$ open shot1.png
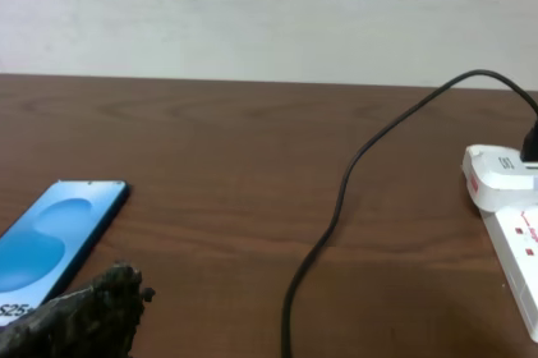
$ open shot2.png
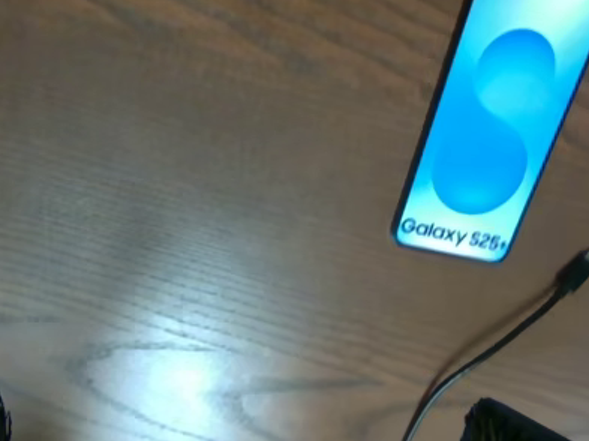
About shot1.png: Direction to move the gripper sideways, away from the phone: right.
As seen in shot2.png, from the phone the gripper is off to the left.
